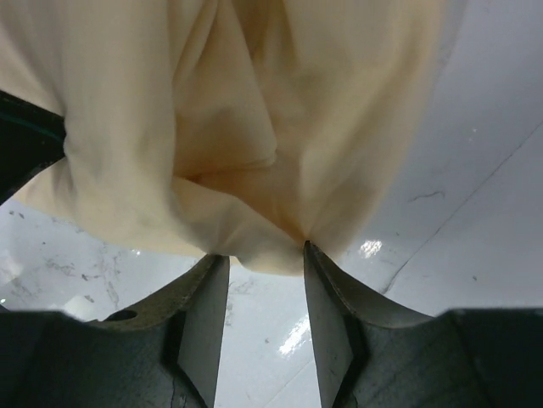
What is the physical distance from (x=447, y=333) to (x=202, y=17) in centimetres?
11.7

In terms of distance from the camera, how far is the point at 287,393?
22.6 cm

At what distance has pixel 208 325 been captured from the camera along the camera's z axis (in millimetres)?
98

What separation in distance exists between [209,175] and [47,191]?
3.42 inches

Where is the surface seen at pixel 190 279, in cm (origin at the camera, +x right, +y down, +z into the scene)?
(-2.5, 2.3, 10.3)

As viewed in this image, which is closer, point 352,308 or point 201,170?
point 352,308

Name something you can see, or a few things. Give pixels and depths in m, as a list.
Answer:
- cream shirt (254, 127): 0.129 m

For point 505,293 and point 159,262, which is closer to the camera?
point 505,293

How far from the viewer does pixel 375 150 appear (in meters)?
0.124

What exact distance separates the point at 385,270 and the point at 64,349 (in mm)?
138

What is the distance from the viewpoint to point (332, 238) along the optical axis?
0.147 metres

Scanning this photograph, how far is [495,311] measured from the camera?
3.4 cm

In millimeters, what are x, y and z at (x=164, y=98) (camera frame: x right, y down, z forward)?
(-36, -36, 111)

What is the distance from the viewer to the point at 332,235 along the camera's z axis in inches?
5.75

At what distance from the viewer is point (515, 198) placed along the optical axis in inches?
4.56

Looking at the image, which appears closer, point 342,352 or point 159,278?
point 342,352

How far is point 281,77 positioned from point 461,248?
0.319 ft

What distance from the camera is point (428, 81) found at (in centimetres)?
11.0
